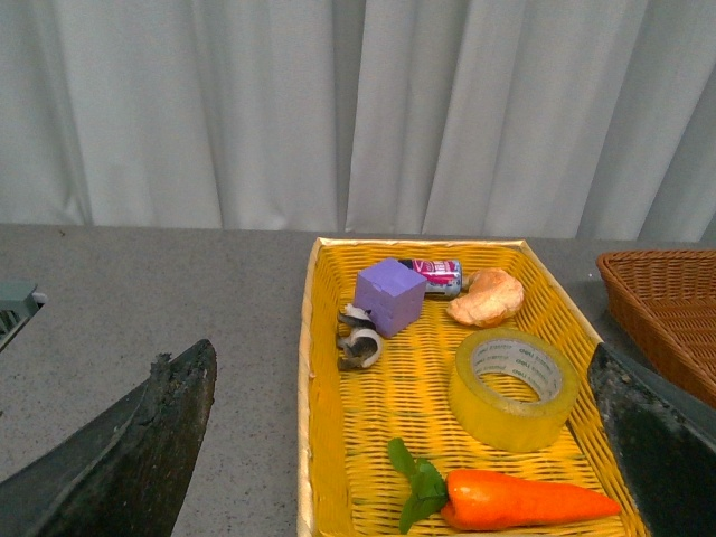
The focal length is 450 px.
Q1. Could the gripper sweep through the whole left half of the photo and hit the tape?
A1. no

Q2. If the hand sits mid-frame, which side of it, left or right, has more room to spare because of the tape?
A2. left

